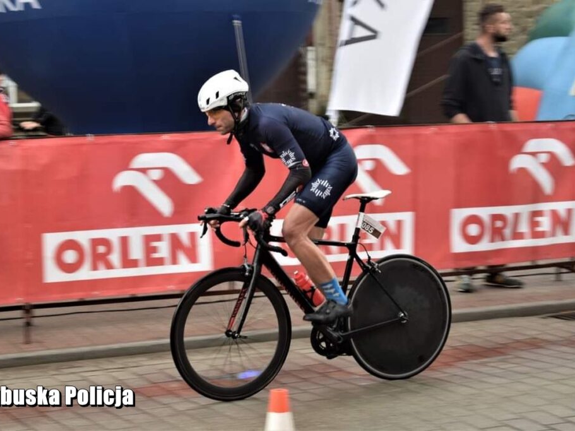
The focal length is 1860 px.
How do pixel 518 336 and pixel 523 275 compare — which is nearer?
pixel 518 336

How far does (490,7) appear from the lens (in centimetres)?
1843

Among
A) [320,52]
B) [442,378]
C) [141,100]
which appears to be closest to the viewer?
[442,378]

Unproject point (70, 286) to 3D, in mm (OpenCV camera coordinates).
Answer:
(-1683, 548, 14383)

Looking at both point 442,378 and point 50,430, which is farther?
point 442,378

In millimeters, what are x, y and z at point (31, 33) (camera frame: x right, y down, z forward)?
(-2263, -1615, 16427)

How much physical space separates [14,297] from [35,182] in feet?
2.96

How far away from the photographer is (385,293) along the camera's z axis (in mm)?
11941

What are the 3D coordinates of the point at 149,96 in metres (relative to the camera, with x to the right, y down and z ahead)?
(-1.26, -1.09, 16.92)

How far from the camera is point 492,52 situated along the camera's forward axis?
1856cm

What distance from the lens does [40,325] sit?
50.4ft

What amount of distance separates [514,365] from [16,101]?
1922cm

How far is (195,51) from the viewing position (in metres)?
16.7

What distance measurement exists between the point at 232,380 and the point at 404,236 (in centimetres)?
537

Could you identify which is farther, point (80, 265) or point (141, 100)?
point (141, 100)

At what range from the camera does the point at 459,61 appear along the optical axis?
18243 millimetres

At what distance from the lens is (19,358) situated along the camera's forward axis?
13.1m

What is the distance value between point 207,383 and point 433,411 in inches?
53.5

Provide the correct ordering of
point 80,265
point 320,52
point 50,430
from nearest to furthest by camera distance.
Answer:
point 50,430, point 80,265, point 320,52

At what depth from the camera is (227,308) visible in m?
11.1

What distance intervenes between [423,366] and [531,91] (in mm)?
15228

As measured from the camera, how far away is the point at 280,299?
11195mm

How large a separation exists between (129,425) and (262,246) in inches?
56.1
